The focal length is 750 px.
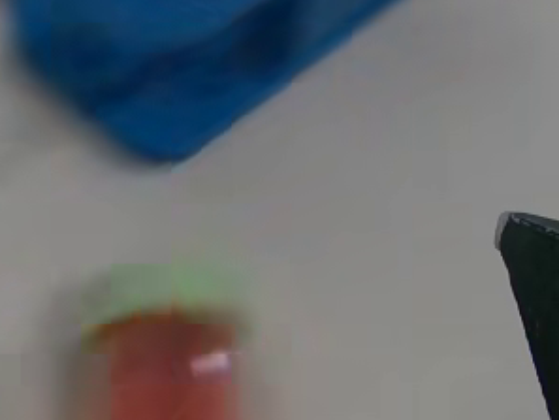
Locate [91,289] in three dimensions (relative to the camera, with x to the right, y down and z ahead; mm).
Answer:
(-45, 19, 177)

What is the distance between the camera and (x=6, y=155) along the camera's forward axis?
0.20 m

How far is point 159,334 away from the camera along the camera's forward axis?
15.2 centimetres

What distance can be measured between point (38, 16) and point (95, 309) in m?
0.09

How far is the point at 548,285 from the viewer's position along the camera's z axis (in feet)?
0.31

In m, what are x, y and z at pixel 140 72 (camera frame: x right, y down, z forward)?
(-0.040, -0.039, 0.208)

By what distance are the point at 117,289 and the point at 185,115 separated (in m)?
0.06

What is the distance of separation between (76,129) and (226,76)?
47mm

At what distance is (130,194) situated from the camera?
7.76 inches

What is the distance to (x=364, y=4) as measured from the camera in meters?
0.25

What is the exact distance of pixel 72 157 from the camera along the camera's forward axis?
0.20 metres

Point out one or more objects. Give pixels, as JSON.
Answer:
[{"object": "green screw cap", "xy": [164, 290]}]

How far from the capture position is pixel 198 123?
209 mm

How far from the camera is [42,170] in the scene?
0.651 feet

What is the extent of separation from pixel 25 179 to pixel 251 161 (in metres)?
0.06
